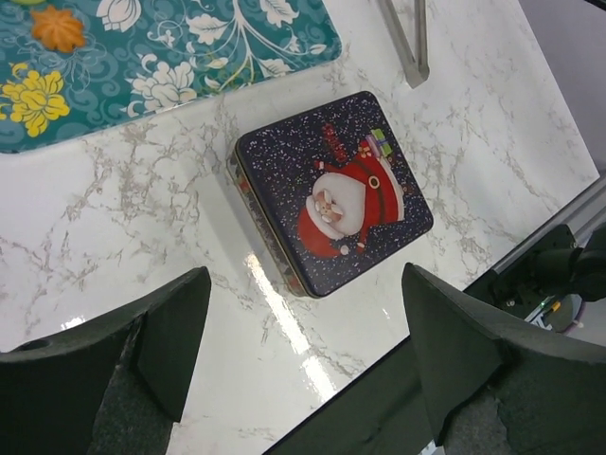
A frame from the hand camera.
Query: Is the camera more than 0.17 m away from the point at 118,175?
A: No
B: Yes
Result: B
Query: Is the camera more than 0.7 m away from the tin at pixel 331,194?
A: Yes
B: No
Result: B
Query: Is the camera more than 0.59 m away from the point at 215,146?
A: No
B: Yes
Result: A
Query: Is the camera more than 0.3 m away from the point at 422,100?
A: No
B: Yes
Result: B
